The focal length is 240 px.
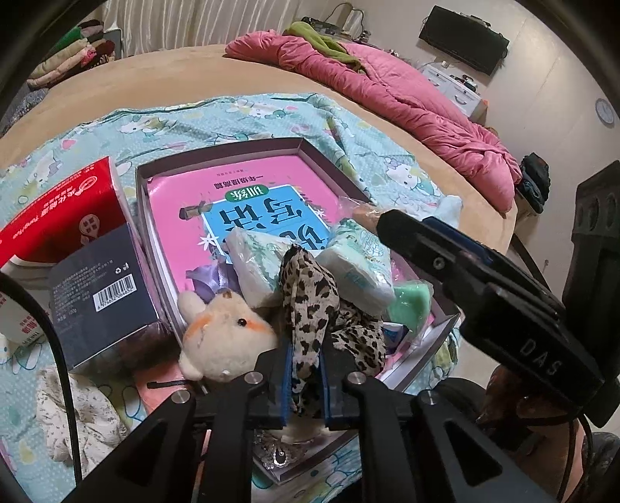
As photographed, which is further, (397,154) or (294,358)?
(397,154)

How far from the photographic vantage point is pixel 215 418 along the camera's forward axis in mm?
58

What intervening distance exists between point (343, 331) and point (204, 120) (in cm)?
40.2

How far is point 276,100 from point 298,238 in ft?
1.377

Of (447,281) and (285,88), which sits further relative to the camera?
(285,88)

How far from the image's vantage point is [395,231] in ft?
0.343

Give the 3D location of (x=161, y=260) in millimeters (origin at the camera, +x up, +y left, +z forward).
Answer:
(8, 124, 175)

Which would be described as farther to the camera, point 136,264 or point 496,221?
point 496,221

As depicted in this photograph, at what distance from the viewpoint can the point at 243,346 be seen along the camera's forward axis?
11.6 cm

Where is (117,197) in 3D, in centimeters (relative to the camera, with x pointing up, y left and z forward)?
(4.8, 12.5, 11.4)

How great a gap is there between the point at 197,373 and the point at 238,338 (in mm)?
31

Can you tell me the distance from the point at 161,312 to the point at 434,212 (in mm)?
349

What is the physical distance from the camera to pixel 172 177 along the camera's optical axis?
0.218 metres

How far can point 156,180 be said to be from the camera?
206mm

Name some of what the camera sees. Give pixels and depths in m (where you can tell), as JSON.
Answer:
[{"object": "shallow purple box", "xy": [233, 153], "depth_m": 0.256}, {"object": "red tissue pack", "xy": [58, 217]}, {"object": "leopard-print cloth", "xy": [310, 298], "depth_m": 0.104}, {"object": "cream plush toy", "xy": [227, 335], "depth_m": 0.115}, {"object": "dark barcode box", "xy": [101, 294]}, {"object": "floral cloth", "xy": [78, 418]}]

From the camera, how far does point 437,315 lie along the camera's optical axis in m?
0.224

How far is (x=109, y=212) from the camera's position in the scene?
11.3 cm

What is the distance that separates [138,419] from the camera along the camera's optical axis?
11.3cm
